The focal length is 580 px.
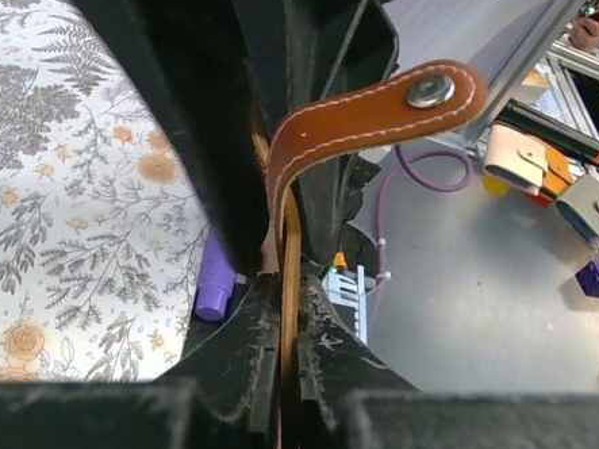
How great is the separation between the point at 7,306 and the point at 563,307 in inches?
22.73

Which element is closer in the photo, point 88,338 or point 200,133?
point 200,133

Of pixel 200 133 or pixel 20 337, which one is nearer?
pixel 200 133

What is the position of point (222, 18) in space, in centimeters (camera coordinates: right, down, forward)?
(-2.0, -5.4, 15.1)

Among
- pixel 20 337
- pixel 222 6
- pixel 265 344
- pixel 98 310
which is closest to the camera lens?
pixel 265 344

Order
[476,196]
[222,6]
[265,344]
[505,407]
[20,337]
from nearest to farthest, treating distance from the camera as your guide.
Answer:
[505,407] → [265,344] → [222,6] → [20,337] → [476,196]

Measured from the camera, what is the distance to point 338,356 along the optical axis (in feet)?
0.298

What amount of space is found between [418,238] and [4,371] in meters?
0.432

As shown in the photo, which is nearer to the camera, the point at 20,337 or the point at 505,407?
the point at 505,407

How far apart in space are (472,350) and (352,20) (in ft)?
1.559

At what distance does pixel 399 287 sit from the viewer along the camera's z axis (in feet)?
1.960

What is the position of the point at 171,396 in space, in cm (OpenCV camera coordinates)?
(-0.8, 1.1, 3.7)

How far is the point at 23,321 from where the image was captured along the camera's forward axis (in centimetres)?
43.5

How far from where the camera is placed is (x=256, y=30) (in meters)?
0.139

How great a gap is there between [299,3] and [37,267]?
1.256ft

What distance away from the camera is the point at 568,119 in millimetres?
1005

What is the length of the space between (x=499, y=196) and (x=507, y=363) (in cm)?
26.2

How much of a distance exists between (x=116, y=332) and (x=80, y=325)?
0.092 ft

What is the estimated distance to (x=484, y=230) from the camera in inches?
28.03

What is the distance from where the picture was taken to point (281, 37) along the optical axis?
0.453ft

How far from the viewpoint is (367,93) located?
11.1 centimetres

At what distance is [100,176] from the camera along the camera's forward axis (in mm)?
551

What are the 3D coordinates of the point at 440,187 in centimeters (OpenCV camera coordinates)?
(17.8, -4.8, 73.8)
